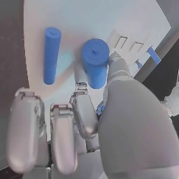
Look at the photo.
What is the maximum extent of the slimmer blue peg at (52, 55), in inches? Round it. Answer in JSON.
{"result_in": 2}
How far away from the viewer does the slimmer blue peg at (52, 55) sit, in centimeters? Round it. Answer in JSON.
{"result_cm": 8}
